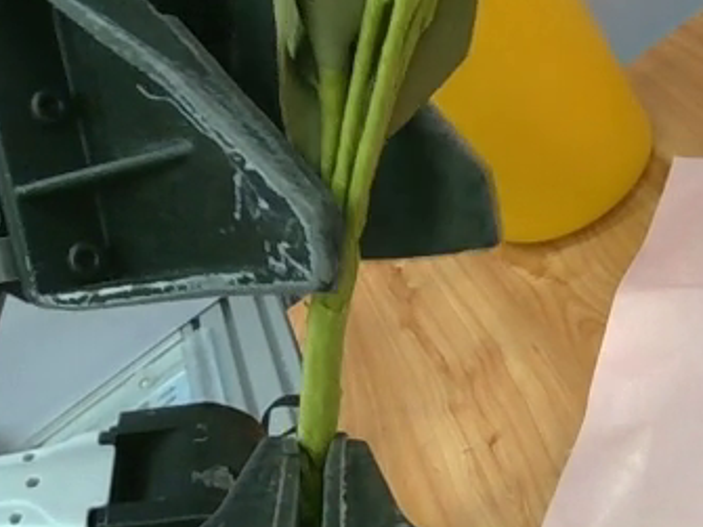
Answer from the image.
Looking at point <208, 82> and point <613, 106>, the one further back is point <613, 106>.
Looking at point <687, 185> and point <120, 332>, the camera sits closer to point <687, 185>.
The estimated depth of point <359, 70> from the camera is 5.1 in.
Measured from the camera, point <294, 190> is 5.0 in away.
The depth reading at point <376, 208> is 6.2 in.
